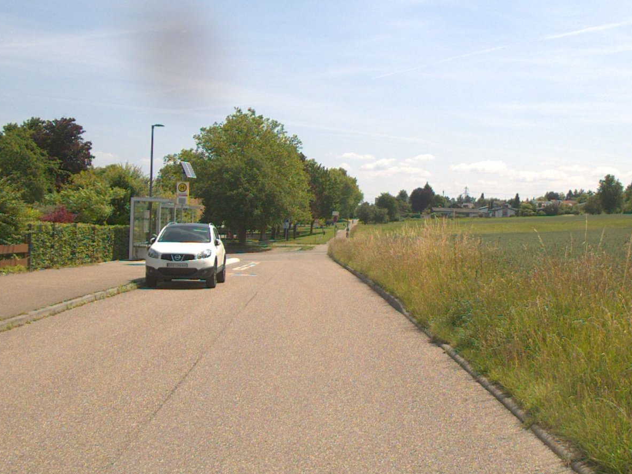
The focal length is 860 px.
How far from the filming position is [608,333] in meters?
7.13

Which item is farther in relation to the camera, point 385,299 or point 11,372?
point 385,299

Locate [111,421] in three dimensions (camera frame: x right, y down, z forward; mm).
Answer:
(-1578, 1352, 6677)

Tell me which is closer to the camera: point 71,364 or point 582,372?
point 582,372

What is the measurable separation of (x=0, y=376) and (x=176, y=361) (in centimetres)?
192

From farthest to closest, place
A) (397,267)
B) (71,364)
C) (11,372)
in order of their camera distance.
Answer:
(397,267), (71,364), (11,372)

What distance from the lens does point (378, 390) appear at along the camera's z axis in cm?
810

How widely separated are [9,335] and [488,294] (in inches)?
259

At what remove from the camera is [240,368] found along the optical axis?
9272mm

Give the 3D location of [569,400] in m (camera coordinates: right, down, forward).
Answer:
(1.93, 1.19, 6.53)

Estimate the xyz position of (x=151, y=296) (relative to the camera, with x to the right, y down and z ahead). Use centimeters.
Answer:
(-363, 124, 1906)

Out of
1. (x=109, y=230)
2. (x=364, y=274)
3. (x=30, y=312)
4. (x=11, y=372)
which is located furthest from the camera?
(x=109, y=230)

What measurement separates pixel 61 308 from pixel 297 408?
28.9 ft

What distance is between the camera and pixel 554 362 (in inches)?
290

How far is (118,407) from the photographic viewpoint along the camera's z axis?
721cm

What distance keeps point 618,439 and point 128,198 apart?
38.1m

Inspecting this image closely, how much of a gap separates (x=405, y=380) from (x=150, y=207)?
107ft

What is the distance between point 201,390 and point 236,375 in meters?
0.84

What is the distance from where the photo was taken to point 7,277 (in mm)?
21055

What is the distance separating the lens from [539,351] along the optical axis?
815cm

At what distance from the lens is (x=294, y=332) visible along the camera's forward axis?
1250 centimetres

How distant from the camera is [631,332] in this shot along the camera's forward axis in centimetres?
622

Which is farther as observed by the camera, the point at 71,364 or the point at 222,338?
the point at 222,338
